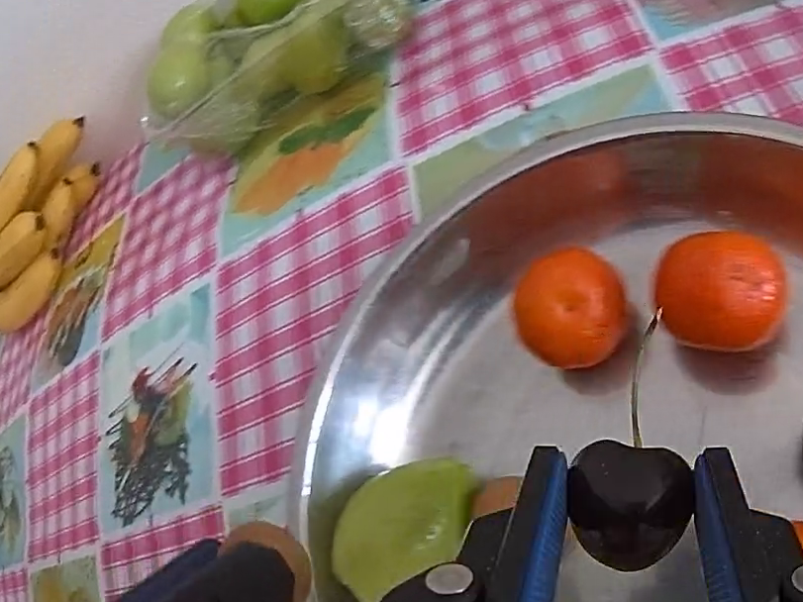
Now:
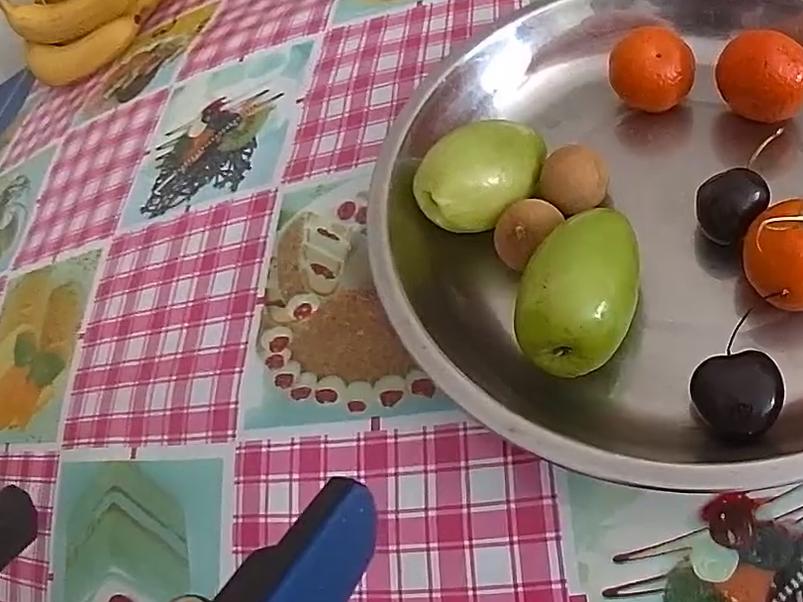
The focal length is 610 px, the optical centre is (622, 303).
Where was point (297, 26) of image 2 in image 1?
[190, 262]
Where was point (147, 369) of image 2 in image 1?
out of view
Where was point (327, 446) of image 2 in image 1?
out of view
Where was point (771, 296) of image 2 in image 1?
out of view
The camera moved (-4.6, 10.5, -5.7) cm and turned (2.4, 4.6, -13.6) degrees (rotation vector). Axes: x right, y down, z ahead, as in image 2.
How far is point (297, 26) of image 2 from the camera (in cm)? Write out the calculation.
In image 1: (190, 262)
Lens distortion: too large to triangulate
Depth by eye ≈ 31.9 cm
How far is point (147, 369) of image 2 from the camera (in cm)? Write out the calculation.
In image 1: out of view, so can't triangulate
Depth by eye ≈ 21.1 cm
